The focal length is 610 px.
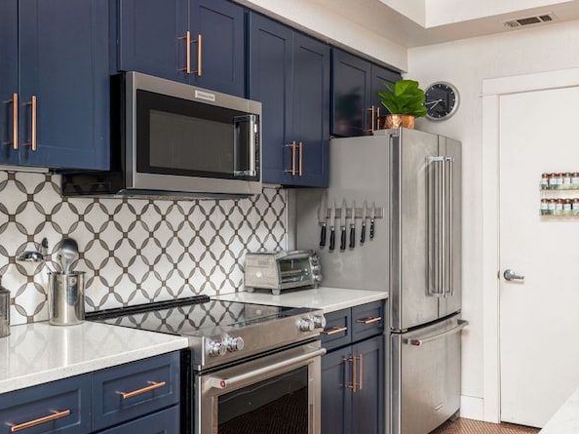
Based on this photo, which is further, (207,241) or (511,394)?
(511,394)

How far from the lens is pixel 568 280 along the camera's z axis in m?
3.73

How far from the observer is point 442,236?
12.1ft

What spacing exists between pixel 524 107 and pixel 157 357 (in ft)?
9.53

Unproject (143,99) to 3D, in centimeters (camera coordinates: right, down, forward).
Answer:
(-53, -43, 225)

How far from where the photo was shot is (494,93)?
397 centimetres

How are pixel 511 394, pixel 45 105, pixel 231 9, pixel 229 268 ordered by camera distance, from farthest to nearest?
pixel 511 394 > pixel 229 268 > pixel 231 9 > pixel 45 105

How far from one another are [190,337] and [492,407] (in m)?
2.57

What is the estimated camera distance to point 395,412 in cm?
339

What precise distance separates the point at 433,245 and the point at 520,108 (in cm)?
107

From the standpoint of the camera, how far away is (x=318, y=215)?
3.67 metres

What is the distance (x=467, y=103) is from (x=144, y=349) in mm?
2931

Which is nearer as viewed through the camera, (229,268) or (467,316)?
(229,268)

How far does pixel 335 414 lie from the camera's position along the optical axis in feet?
9.88

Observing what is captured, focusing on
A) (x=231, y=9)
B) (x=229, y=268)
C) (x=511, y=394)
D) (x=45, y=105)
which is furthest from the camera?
(x=511, y=394)

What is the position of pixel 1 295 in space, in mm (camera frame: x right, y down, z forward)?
(-963, 261, 2047)

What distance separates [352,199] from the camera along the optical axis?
3525mm

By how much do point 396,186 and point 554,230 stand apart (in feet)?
3.71

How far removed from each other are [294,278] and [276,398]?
945 mm

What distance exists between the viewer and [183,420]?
2152mm

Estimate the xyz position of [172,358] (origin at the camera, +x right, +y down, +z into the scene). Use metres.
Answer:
(-0.40, 0.48, 2.07)

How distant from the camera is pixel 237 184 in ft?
8.81

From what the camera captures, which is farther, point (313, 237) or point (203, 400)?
point (313, 237)
